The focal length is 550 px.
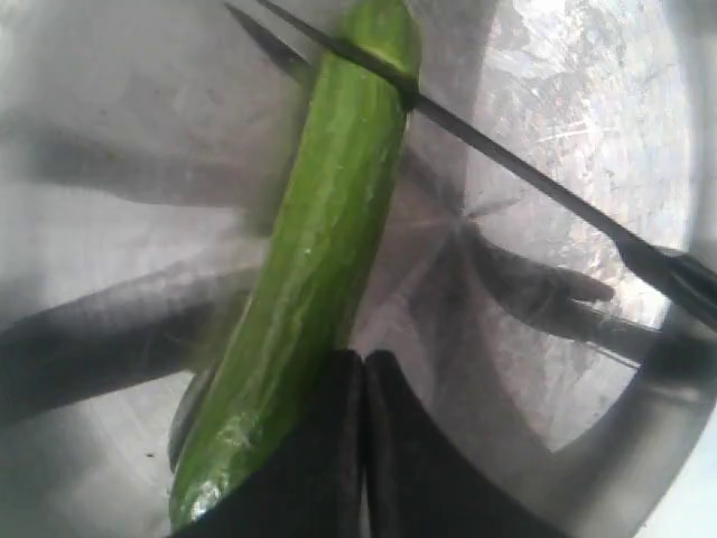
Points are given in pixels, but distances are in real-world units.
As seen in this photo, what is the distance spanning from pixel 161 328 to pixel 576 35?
0.457 feet

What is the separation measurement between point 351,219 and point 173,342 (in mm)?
49

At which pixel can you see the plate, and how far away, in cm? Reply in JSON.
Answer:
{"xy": [559, 102], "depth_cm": 16.3}

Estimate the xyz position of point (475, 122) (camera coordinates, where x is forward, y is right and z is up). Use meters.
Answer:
(0.152, 0.033, 0.033)

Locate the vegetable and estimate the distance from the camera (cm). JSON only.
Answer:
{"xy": [314, 270], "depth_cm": 11.0}

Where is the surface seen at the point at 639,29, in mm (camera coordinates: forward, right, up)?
(172, 87, 66)

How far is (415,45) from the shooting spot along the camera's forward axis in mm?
125

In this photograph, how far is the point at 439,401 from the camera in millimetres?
157

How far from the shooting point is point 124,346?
0.119 meters

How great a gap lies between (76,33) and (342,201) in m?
0.060

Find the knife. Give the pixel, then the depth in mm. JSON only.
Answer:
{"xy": [536, 179], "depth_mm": 164}

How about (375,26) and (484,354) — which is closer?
(375,26)

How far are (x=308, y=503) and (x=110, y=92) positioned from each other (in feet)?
0.289

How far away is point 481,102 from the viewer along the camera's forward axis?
15.2 cm

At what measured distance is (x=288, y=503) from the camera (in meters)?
0.065

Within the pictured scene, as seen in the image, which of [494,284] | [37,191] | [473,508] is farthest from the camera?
[494,284]

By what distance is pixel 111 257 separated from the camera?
11.5 cm

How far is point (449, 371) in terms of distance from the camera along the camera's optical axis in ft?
0.518

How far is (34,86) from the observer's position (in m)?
0.104

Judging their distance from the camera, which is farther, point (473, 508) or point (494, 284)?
point (494, 284)
